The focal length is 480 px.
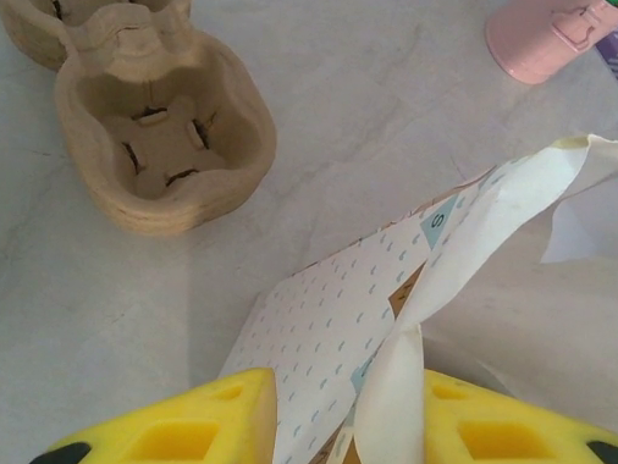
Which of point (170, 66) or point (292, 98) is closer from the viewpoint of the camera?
point (170, 66)

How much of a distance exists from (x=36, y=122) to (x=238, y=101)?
0.457 ft

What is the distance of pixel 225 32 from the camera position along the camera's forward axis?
38.1 centimetres

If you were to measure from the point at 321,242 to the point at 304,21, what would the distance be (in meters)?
0.20

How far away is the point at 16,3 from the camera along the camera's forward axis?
247mm

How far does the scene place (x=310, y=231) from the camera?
14.09 inches

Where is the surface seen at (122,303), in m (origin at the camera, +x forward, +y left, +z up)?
(0.302, 0.114, -0.044)

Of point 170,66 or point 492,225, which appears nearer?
point 492,225

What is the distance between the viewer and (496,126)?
456 mm

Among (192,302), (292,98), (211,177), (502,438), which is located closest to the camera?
(502,438)

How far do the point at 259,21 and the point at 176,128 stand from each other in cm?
15.0

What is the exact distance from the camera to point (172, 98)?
0.30 metres

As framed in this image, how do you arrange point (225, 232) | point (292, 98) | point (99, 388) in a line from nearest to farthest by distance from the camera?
point (99, 388) < point (225, 232) < point (292, 98)

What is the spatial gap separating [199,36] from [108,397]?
217mm

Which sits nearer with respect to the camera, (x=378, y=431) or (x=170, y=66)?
(x=378, y=431)

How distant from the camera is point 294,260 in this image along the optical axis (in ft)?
1.14

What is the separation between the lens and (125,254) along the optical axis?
0.31 m

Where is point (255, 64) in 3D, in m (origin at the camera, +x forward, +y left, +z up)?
(0.382, 0.042, 0.135)

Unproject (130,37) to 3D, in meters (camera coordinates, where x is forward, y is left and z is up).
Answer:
(0.260, 0.097, 0.106)

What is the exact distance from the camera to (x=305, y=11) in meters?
0.41

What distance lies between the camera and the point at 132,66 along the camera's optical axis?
0.27 meters

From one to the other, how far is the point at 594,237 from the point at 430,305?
0.253 ft

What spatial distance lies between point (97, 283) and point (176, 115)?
4.52 inches
